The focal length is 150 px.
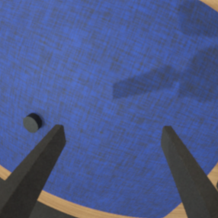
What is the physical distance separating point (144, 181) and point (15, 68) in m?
0.266

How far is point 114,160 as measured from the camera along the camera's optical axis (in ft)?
0.735

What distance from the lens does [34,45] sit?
169 millimetres

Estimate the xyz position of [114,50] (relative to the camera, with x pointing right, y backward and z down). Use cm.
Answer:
(0.5, -16.4, -6.6)

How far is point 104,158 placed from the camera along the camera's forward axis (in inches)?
8.83

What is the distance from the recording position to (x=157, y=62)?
165 mm

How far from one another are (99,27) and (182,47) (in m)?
0.103

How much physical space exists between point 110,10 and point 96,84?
3.54 inches

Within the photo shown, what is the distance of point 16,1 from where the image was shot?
0.147 m

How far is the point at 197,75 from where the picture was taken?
16.6 centimetres

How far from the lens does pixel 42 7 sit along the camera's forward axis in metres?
0.150

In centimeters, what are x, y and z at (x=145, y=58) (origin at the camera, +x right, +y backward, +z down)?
(4.2, -16.4, -5.8)

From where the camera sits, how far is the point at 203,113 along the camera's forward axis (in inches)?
7.29

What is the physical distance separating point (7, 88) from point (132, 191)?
0.887 ft

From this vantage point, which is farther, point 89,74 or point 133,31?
point 89,74

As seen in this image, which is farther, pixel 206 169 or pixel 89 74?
pixel 206 169
